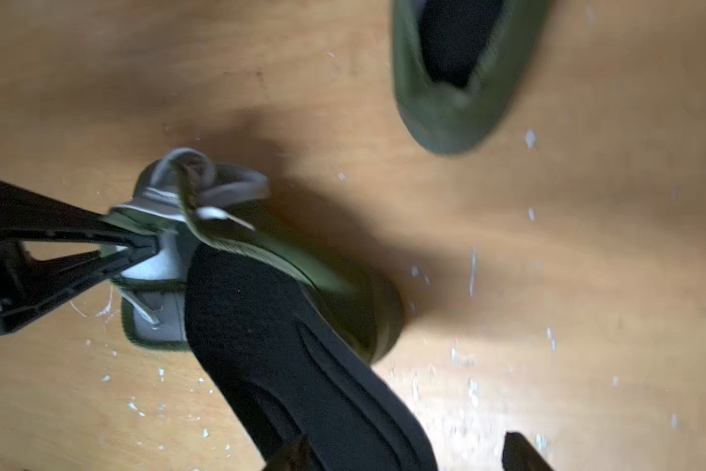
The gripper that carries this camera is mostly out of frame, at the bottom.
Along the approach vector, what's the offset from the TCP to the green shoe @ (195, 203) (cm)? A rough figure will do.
12

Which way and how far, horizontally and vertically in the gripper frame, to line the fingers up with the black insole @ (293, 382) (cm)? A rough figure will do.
6 left, 4 down

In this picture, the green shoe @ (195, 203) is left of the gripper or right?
left

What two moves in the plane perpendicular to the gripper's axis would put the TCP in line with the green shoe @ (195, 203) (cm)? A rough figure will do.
12 left, 4 up

